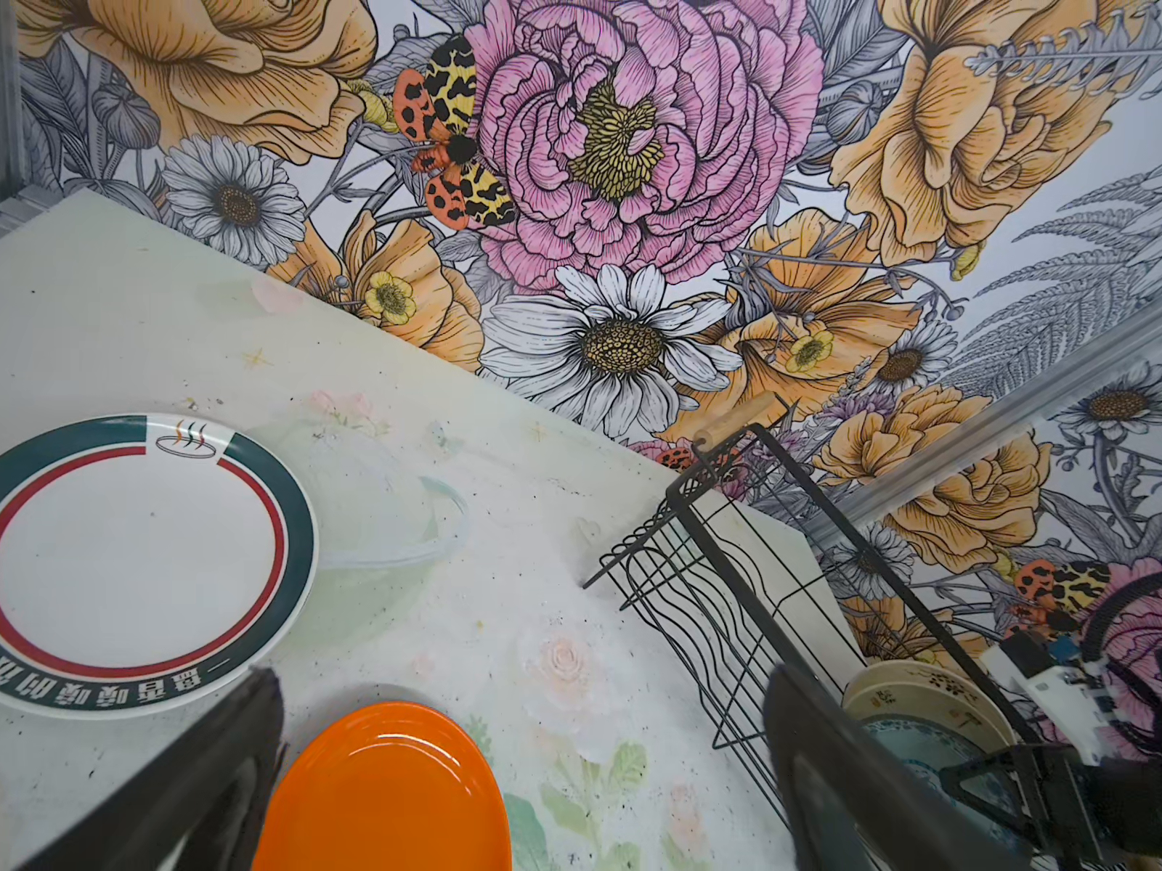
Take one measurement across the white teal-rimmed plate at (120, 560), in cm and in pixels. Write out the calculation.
Actual size ≈ 17.2 cm
Edge pixels: (90, 420), (144, 712)
Apparent size = sqrt((144 - 90)^2 + (712 - 420)^2) = 297 px
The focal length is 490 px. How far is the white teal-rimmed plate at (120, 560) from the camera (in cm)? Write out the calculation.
Distance from the camera = focal length * actual size / apparent size = 490 * 17.2 / 297 = 28.4 cm
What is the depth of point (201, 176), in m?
0.474
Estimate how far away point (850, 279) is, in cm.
58.3
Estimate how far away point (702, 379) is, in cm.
67.0
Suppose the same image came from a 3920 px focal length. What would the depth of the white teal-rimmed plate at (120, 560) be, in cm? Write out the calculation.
Distance from the camera = focal length * actual size / apparent size = 3920 * 17.2 / 297 = 227.0 cm
